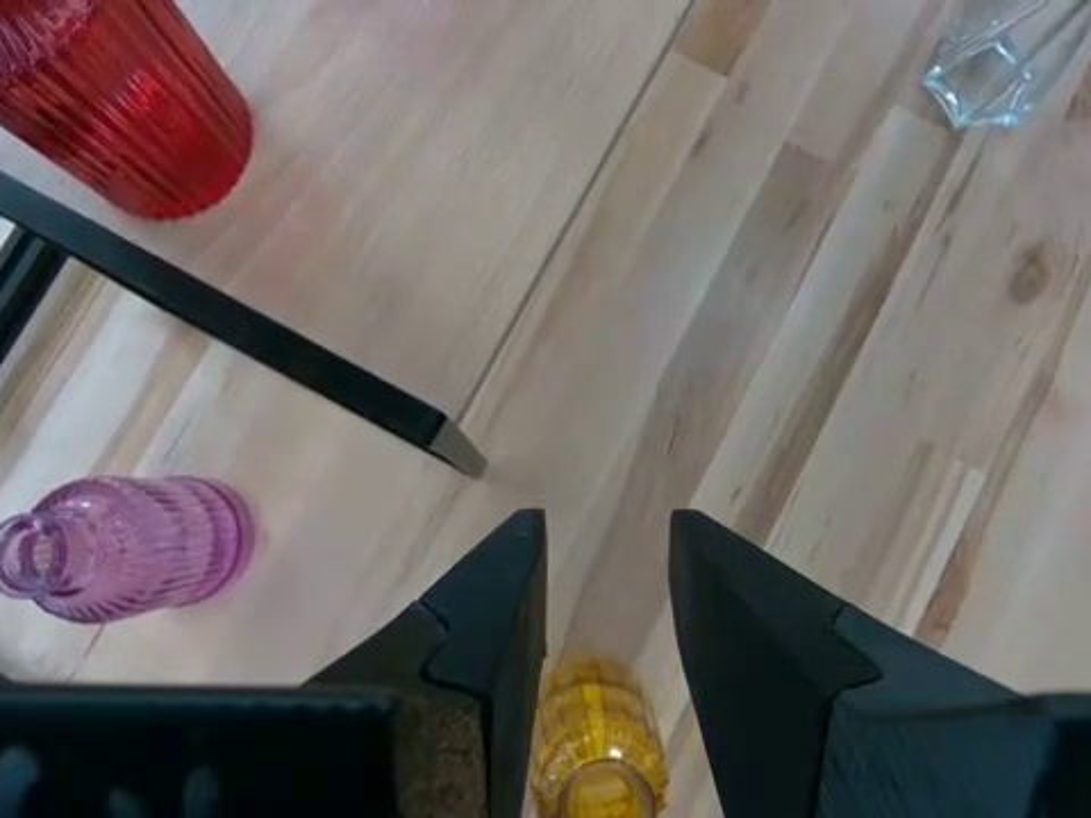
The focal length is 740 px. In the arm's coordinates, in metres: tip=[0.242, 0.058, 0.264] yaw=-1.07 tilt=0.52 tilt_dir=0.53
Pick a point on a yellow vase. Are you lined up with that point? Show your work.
Yellow vase: pixel (598, 764)
Going straight down, the gripper lands at: (581, 544)
Error right in the picture ≈ 0.005 m
Error up in the picture ≈ -0.081 m
Picture right, in the arm's axes = (cos(yaw), sin(yaw)) = (cos(-1.07), sin(-1.07)) = (0.480, -0.877)
Picture up, in the arm's axes = (-sin(yaw), cos(yaw)) = (0.877, 0.480)
Move = error right × picture right + error up × picture up = 0.005 × (0.480, -0.877) + (-0.081) × (0.877, 0.480) = (-0.069, -0.043) m
Goal = tip + move = (0.242, 0.058) + (-0.069, -0.043) = (0.173, 0.015) m
Length of the move = √((-0.069)² + (-0.043)²) = 0.081 m
Lined up (within 0.02 m)? 0.081 ≥ 0.02, so no
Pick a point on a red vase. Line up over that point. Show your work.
Red vase: pixel (94, 76)
Going straight down, the gripper lands at: (581, 544)
Error right in the picture ≈ -0.126 m
Error up in the picture ≈ 0.117 m
Picture right, in the arm's axes = (cos(yaw), sin(yaw)) = (cos(-1.07), sin(-1.07)) = (0.480, -0.877)
Picture up, in the arm's axes = (-sin(yaw), cos(yaw)) = (0.877, 0.480)
Move = error right × picture right + error up × picture up = -0.126 × (0.480, -0.877) + 0.117 × (0.877, 0.480) = (0.042, 0.167) m
Goal = tip + move = (0.242, 0.058) + (0.042, 0.167) = (0.284, 0.225) m
Length of the move = √(0.042² + 0.167²) = 0.172 m
Lined up to begin with (within 0.02 m)? 0.172 ≥ 0.02, so no
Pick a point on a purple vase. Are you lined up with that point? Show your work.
Purple vase: pixel (128, 546)
Going straight down, the gripper lands at: (581, 544)
Error right in the picture ≈ -0.183 m
Error up in the picture ≈ 0.000 m
Picture right, in the arm's axes = (cos(yaw), sin(yaw)) = (cos(-1.07), sin(-1.07)) = (0.480, -0.877)
Picture up, in the arm's axes = (-sin(yaw), cos(yaw)) = (0.877, 0.480)
Move = error right × picture right + error up × picture up = -0.183 × (0.480, -0.877) + 0.000 × (0.877, 0.480) = (-0.088, 0.160) m
Goal = tip + move = (0.242, 0.058) + (-0.088, 0.160) = (0.154, 0.218) m
Length of the move = √((-0.088)² + 0.160²) = 0.183 m
Lined up (within 0.02 m)? 0.183 ≥ 0.02, so no
